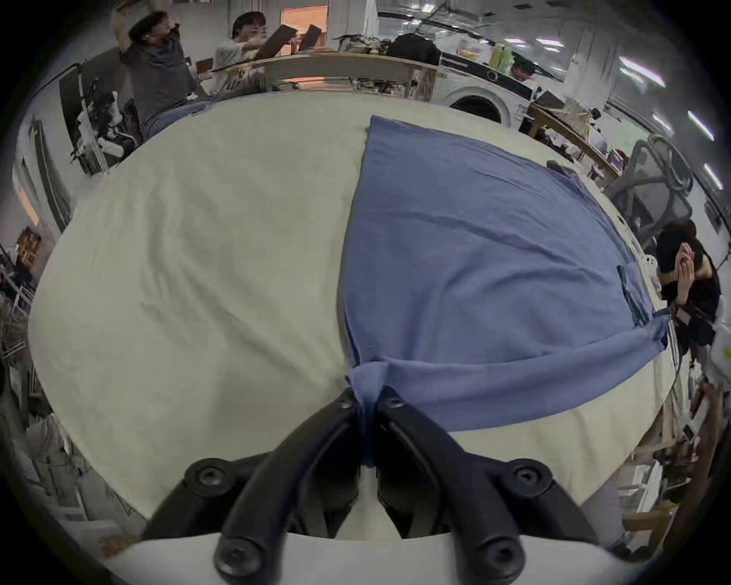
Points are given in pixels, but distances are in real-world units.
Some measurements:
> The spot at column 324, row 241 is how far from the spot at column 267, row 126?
325 millimeters
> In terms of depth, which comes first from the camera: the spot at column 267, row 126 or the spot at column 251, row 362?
the spot at column 251, row 362
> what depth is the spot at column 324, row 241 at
161 millimeters
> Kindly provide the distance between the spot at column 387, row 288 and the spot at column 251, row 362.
103 millimeters
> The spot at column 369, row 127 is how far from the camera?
291 millimeters
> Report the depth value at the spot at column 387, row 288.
155 millimeters
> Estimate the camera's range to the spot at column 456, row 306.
153 millimeters
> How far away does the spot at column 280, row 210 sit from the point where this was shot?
172 millimeters
